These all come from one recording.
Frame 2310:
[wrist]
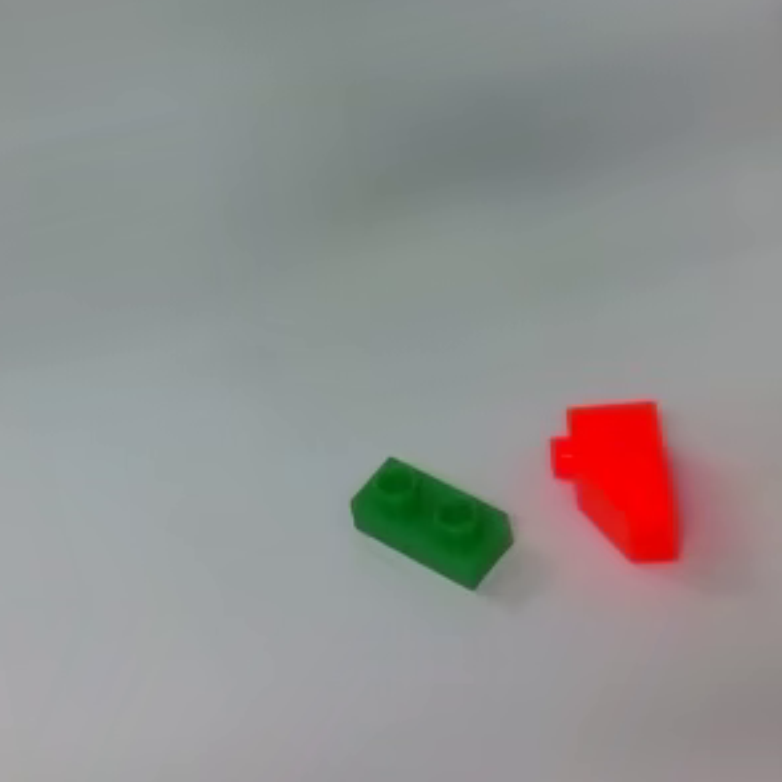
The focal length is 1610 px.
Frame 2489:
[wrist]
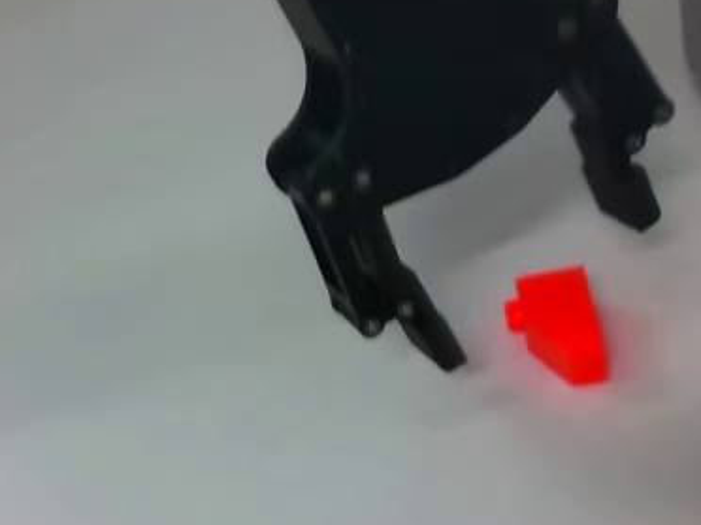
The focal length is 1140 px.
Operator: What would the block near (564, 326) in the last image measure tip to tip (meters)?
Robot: Approximately 0.033 m
